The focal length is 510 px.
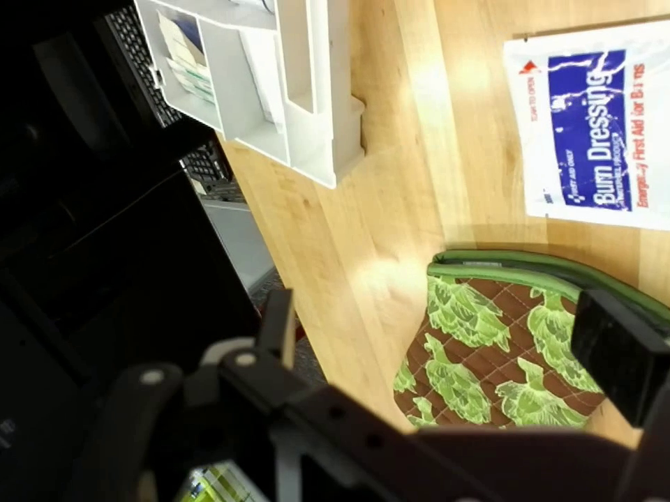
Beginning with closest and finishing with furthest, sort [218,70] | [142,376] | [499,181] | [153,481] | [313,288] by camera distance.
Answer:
[153,481], [142,376], [499,181], [218,70], [313,288]

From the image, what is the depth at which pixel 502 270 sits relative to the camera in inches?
13.10

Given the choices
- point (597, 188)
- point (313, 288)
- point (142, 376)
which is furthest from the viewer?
point (313, 288)

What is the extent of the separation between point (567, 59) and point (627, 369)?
173mm

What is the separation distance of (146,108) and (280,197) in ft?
1.801

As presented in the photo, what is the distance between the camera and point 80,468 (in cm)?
8.3

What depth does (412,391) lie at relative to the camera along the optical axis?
1.619ft

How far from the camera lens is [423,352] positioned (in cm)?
44.9

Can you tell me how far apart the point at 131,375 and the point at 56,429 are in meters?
1.031

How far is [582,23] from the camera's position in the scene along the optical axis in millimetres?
238

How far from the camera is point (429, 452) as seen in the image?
0.255 feet

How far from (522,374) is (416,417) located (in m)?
0.163

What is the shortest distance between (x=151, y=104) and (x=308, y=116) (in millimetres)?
704

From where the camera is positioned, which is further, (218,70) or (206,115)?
(206,115)

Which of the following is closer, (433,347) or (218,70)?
(218,70)

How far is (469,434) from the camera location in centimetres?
9.4

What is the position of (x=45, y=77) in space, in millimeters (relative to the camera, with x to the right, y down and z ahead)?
(-456, -275, 813)

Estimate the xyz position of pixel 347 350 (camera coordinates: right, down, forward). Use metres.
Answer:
(0.016, 0.121, 0.624)

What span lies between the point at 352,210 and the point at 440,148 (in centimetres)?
12.5

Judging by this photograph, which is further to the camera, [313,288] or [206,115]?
[313,288]

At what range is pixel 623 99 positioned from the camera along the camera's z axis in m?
0.241

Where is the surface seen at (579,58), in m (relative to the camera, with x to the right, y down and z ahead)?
(0.117, -0.092, 0.243)

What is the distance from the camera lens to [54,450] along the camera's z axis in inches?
38.43
